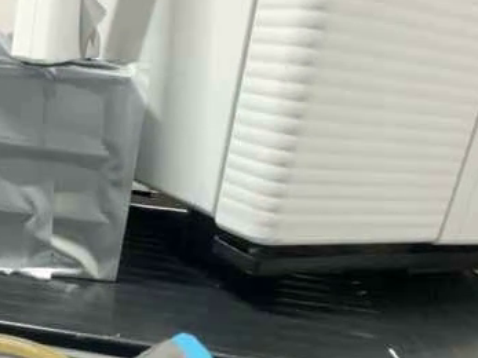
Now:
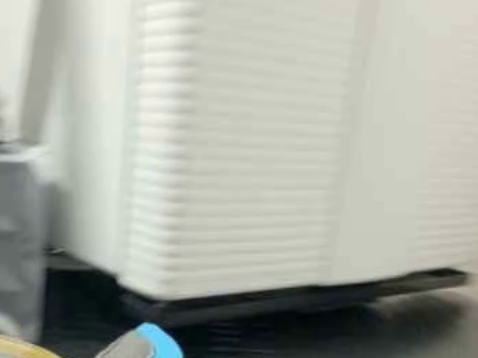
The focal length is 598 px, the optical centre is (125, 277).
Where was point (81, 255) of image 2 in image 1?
[171, 190]
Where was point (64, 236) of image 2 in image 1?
[154, 169]
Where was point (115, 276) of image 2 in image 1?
[208, 213]
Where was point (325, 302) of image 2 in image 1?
[436, 262]
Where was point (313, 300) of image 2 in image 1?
[423, 260]
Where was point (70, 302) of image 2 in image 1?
[149, 241]
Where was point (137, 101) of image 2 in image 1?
[256, 13]
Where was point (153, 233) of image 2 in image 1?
[259, 168]
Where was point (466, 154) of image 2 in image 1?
out of view
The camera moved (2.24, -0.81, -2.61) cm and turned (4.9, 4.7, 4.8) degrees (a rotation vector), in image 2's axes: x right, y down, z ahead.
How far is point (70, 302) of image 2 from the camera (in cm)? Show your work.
In image 1: (149, 241)
Lens distortion: small
With the camera's turn undone = (149, 241) rotated by (-4.9, -4.7, -4.8) degrees = (99, 292)
Shift in x = 99 − 70 = 29 px
Pixels from centre = 99 − 125 = -26 px
Depth = (focal length × move right − pixels from centre × move ahead) / shift = (598 × 2.24 − (-26) × (-2.61)) / 29 = (1339.52 − 67.86) / 29 = 1271.66 / 29 = 43.9 cm
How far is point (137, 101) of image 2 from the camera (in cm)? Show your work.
In image 1: (256, 13)
Lens distortion: small
With the camera's turn undone = (256, 13) rotated by (-4.9, -4.7, -4.8) degrees = (183, 67)
Shift in x = 183 − 137 = 46 px
Pixels from centre = 183 − 125 = 58 px
Depth = (focal length × move right − pixels from centre × move ahead) / shift = (598 × 2.24 − 58 × (-2.61)) / 46 = (1339.52 − (-151.38)) / 46 = 1490.9 / 46 = 32.4 cm
